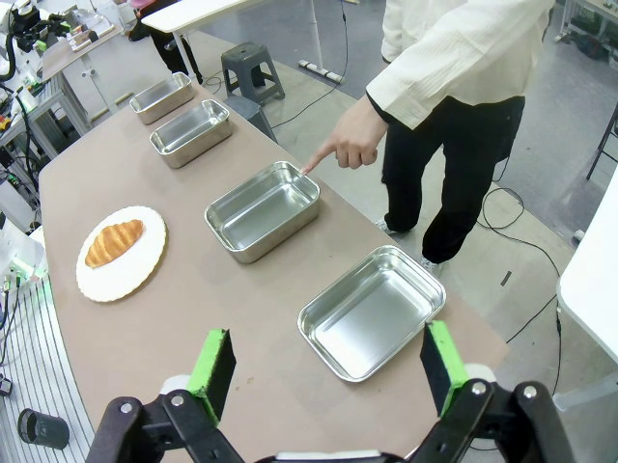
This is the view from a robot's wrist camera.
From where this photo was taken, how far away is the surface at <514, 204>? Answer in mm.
1600 millimetres, roughly.
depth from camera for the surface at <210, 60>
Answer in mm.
I'd say 3047 millimetres.
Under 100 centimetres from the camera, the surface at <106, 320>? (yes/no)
Yes
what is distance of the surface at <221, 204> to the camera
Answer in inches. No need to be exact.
Estimated at 24 inches.
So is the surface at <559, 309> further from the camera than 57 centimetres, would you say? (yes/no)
Yes
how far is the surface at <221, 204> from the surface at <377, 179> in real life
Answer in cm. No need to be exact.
140 centimetres
